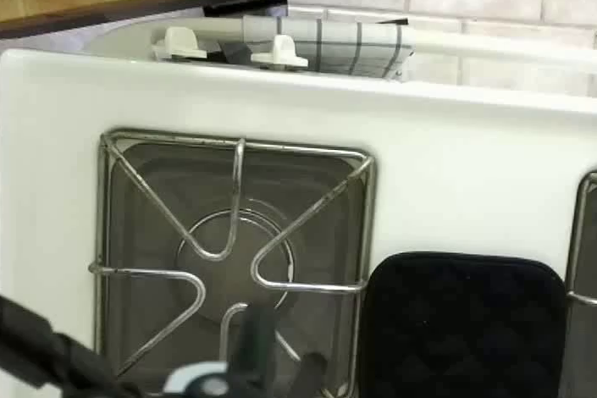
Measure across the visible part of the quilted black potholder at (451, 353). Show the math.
True span ≈ 16.9 cm
Opposite edges: (359, 348), (561, 361)
Span in the image = √((561 − 359)² + (361 − 348)²) = 202 px
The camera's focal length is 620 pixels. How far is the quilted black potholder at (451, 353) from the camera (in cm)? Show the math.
Depth = focal length × true span ÷ span in the image = 620 × 16.9 ÷ 202 = 51.9 cm
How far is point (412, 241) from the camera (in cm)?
51.2
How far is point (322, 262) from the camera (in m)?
0.518
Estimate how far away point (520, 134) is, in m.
0.504
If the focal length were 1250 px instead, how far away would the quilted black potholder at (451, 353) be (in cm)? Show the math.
Depth = focal length × true span ÷ span in the image = 1250 × 16.9 ÷ 202 = 104.6 cm
